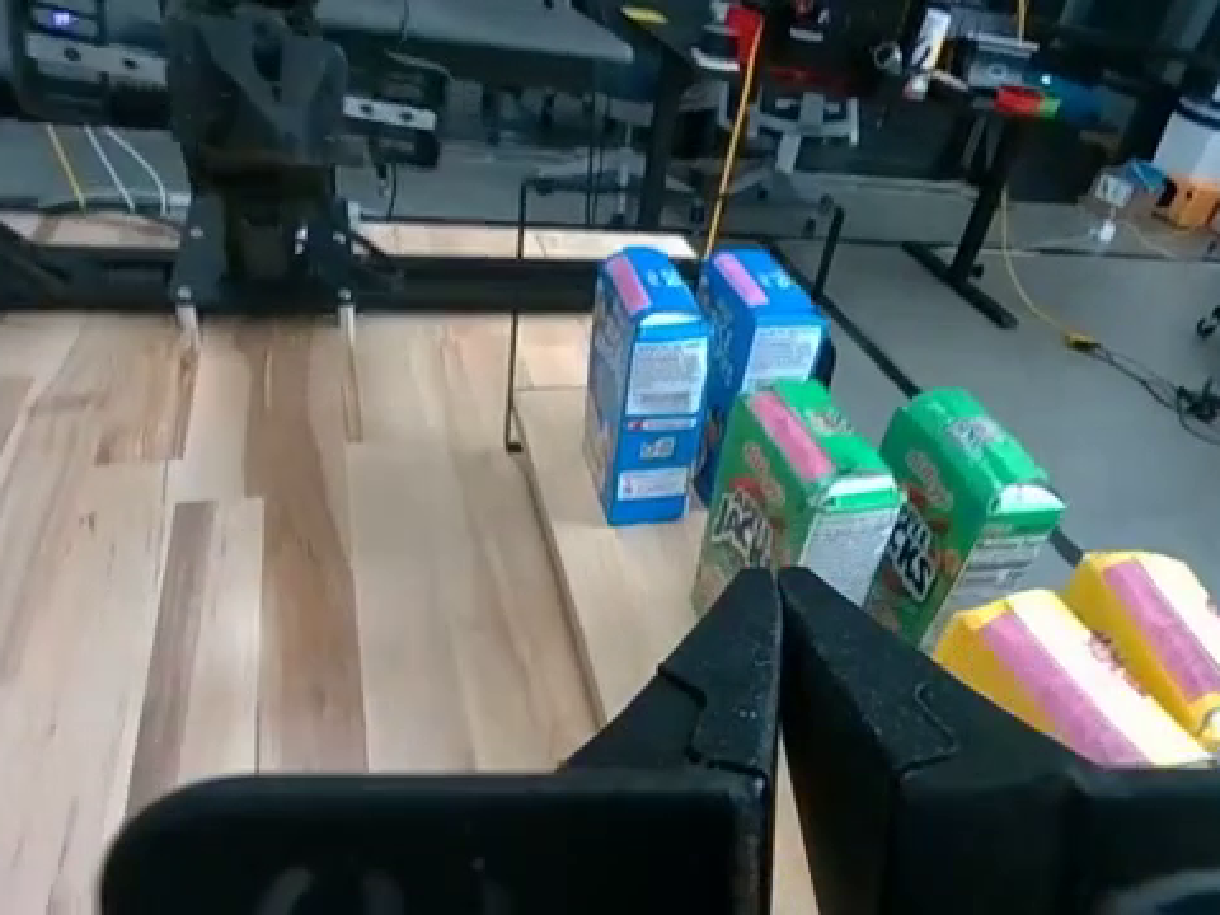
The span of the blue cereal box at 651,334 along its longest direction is 139 millimeters.
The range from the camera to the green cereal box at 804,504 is 294 millimeters.
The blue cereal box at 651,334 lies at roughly 371 millimeters from the camera.
